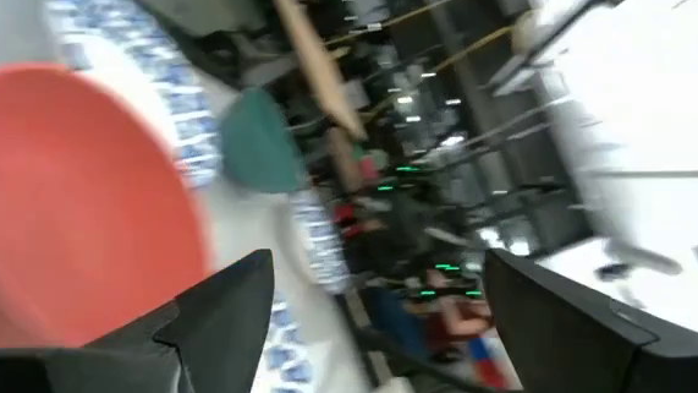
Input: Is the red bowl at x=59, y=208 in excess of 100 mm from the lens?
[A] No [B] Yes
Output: [B] Yes
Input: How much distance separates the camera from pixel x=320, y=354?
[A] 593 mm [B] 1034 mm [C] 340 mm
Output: [A] 593 mm
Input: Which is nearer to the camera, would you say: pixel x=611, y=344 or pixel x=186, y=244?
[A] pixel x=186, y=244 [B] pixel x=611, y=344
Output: [B] pixel x=611, y=344
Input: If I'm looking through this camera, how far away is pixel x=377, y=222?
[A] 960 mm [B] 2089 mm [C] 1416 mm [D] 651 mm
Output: [D] 651 mm
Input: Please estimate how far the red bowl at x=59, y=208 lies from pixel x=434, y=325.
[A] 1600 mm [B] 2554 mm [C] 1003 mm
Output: [B] 2554 mm
